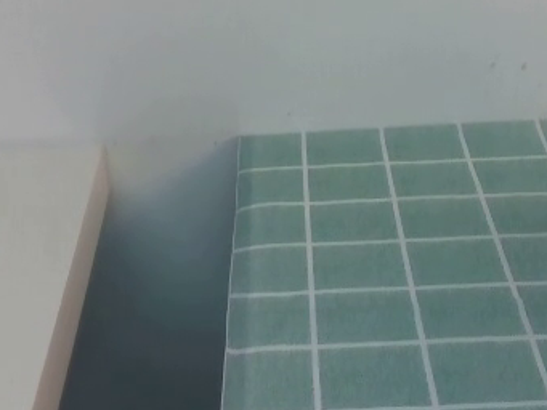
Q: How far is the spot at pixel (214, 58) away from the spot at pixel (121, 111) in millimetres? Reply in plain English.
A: The Euclidean distance from the spot at pixel (214, 58) to the spot at pixel (121, 111) measures 74 mm.
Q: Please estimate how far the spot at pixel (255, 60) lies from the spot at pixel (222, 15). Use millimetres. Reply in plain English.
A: Measured point to point, the spot at pixel (255, 60) and the spot at pixel (222, 15) are 37 mm apart.
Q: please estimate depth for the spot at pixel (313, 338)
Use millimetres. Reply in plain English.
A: The distance from the camera to the spot at pixel (313, 338) is 469 mm.
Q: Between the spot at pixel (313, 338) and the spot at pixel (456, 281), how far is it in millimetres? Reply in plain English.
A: The spot at pixel (456, 281) and the spot at pixel (313, 338) sit about 85 mm from each other.
